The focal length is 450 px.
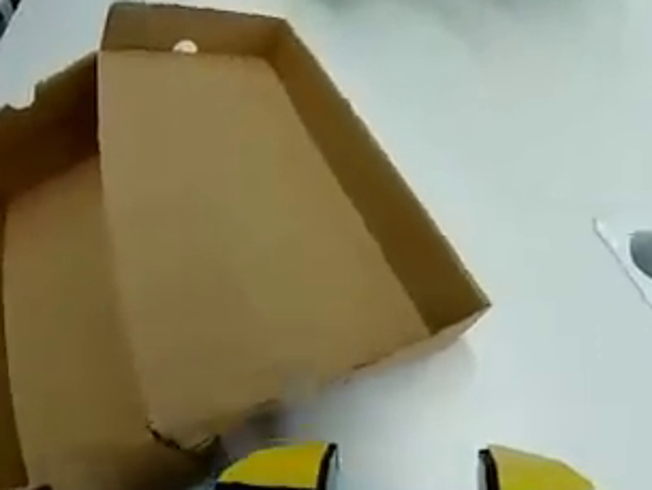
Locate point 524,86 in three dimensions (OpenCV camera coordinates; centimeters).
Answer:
(17.0, -14.0, 35.1)

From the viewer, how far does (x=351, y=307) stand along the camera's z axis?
0.770ft

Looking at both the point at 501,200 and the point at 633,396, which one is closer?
the point at 633,396

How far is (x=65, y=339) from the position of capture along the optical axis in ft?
0.890

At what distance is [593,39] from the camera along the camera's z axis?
0.387m

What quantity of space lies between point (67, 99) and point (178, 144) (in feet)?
0.475

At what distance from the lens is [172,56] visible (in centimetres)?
32.3

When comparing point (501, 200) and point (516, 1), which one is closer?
point (501, 200)

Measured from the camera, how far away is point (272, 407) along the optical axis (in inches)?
6.70

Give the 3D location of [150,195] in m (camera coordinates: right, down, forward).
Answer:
(-0.093, -0.025, 0.225)

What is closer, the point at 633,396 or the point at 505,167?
the point at 633,396

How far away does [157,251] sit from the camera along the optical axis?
20.4cm

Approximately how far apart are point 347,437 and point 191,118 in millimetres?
215

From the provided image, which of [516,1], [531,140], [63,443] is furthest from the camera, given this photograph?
[516,1]

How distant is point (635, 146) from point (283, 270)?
300mm

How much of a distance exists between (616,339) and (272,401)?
0.203m

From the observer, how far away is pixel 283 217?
0.258 m

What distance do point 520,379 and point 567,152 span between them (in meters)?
0.185

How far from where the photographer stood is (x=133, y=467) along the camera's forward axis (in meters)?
0.165

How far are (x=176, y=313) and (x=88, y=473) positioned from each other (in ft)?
0.268

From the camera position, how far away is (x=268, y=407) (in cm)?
17.0

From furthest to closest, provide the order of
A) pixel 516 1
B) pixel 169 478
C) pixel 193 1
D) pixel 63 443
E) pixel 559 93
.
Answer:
pixel 193 1, pixel 516 1, pixel 559 93, pixel 63 443, pixel 169 478

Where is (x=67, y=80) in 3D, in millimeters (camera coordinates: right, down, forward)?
(-211, -125, 299)
